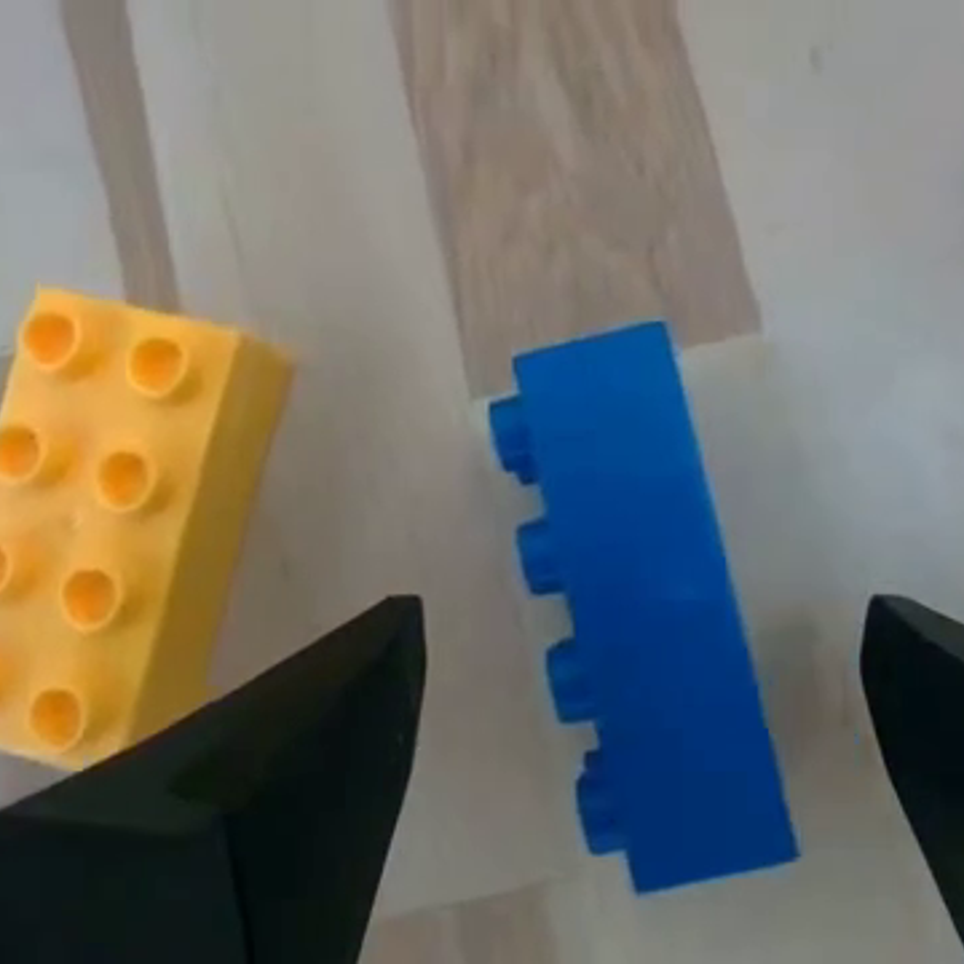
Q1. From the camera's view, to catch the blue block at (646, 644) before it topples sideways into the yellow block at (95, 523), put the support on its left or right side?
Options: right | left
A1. left

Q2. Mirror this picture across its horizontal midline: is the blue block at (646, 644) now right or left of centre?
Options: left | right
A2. right

